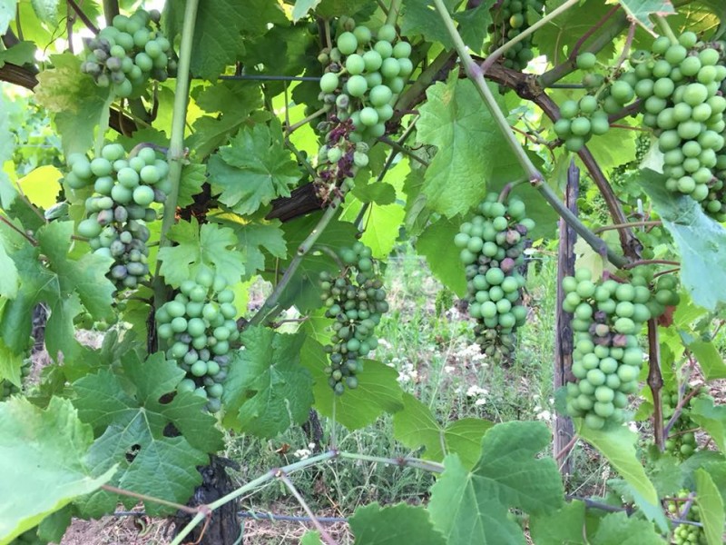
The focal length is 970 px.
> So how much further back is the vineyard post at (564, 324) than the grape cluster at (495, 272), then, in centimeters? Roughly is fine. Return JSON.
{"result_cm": 79}
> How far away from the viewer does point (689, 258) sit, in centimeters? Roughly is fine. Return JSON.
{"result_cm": 86}
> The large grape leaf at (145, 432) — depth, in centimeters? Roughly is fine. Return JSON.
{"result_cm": 94}
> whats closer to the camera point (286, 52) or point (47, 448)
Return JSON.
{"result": "point (47, 448)"}
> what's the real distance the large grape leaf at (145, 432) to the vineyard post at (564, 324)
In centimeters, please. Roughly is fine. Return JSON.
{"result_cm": 93}
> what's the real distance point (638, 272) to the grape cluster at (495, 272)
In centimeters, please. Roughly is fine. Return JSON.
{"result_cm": 13}
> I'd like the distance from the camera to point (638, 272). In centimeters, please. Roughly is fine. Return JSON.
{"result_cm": 90}
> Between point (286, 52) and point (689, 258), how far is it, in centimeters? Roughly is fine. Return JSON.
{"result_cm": 50}
